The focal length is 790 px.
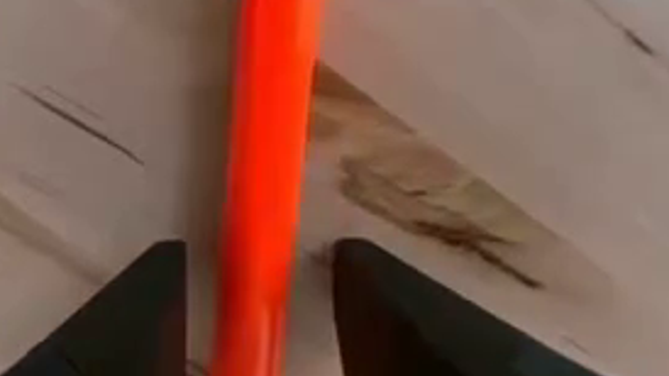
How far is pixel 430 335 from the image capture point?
7.9cm

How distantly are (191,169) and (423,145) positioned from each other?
3.0 cm

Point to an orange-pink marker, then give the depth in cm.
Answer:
(262, 159), 9.8 cm

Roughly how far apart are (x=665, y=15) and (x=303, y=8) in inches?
1.58

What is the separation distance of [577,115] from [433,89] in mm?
17

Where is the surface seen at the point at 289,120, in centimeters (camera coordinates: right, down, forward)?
(-0.6, -0.8, 9.7)

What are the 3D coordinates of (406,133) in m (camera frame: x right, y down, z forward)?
(0.008, -0.007, 0.100)

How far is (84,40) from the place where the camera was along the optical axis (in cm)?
9.7

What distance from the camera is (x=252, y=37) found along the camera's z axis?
93mm

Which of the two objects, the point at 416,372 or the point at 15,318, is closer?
the point at 416,372

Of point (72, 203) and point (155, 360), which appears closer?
point (155, 360)

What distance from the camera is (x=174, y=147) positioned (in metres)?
0.102

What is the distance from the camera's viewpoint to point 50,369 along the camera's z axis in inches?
2.56

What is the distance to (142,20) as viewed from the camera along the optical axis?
3.73 inches

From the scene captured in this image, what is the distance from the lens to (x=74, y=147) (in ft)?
0.337

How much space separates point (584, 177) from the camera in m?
0.102

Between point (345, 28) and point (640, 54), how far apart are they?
0.110 feet
